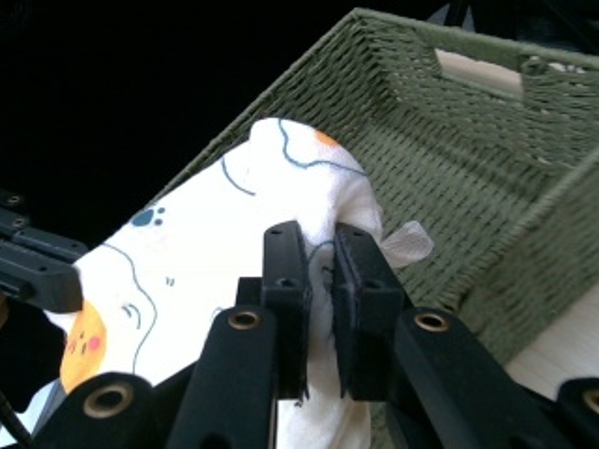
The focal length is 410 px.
Operator: How far from the camera would you say point (394, 229) is?
Robot: 0.366 m
Operator: What's the depth of point (455, 150) in this frame?
Robot: 0.380 m
Operator: Which is the more distant of point (139, 302) and point (526, 268)?
Robot: Point (526, 268)
Operator: Need depth of point (532, 55) from the camera.
Robot: 0.254 m
